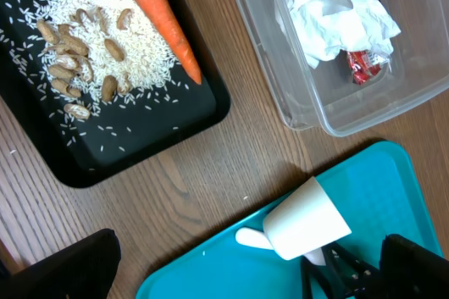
- Is the teal tray near (228, 270) to the left of the parallel jaws?
- Yes.
- As seen in the frame, on which horizontal side of the fingertips is the black tray near (163, 125)?
- Left.
- Getting the black tray near (163, 125) to the white cup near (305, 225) means moving it which way on screen, right or left?
- Right.
- Measured directly from the gripper's fingertips, is the carrot more than 40 centimetres away?
- No.
